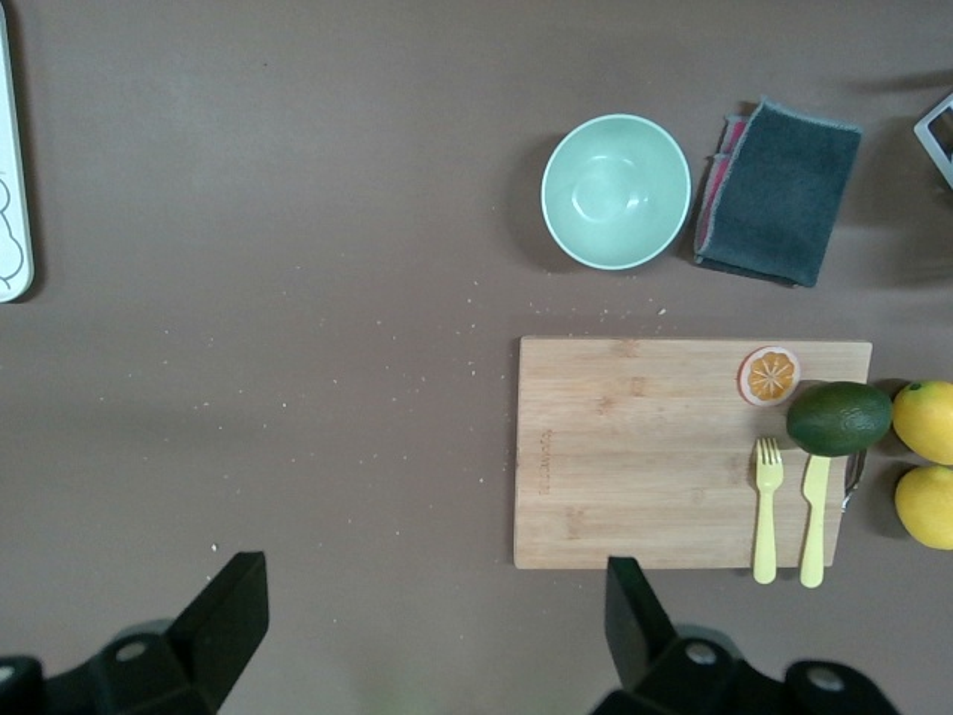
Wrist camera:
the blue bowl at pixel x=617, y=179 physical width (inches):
5
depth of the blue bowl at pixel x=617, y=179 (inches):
19
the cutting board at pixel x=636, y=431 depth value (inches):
22
